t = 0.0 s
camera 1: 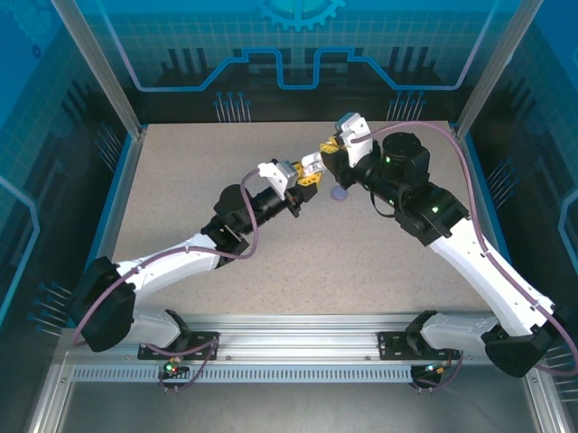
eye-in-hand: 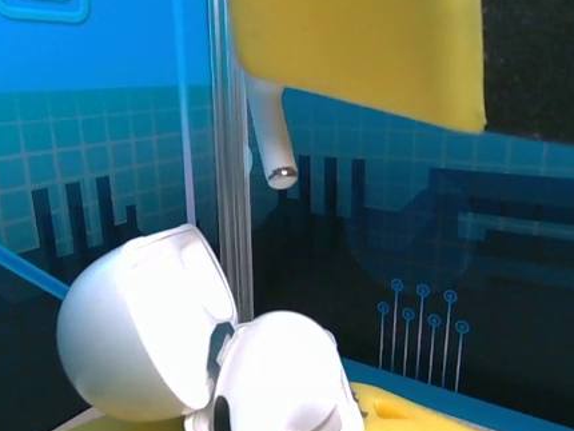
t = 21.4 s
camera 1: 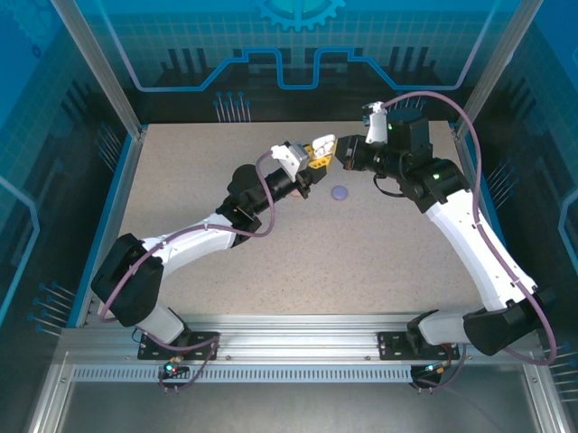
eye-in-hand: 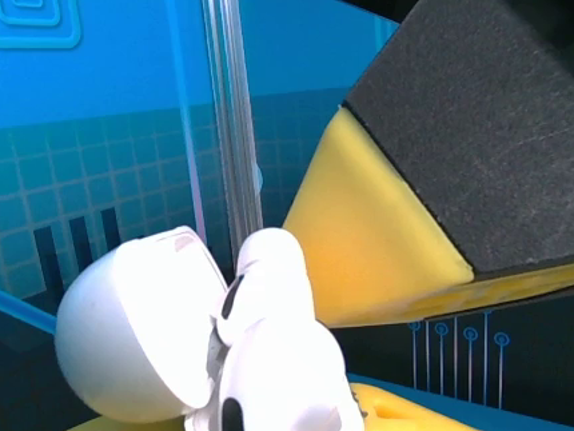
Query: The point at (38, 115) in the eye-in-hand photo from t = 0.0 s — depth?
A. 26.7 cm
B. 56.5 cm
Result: B
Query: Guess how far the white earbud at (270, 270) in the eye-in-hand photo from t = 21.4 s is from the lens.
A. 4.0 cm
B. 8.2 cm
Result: B
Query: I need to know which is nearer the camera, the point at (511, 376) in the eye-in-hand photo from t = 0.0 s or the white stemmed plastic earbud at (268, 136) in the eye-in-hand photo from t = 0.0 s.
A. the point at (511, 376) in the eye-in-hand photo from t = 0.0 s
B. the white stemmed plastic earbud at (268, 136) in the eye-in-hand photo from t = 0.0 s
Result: B
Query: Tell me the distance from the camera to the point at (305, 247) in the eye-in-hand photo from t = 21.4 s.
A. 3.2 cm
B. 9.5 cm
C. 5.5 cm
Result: B
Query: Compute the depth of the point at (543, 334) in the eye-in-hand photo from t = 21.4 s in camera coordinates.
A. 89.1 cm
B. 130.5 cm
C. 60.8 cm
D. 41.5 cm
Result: C
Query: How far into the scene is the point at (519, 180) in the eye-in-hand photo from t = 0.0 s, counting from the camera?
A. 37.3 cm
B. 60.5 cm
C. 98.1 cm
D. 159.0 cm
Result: B
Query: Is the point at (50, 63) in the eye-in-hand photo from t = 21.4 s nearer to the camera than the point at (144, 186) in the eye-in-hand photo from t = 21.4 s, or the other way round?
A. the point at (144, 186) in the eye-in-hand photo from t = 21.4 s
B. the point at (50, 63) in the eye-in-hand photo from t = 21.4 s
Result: B
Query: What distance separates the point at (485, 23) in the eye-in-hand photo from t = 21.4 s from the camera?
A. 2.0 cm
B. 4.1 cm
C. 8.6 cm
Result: C
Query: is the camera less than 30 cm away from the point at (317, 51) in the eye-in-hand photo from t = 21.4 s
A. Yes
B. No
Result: B
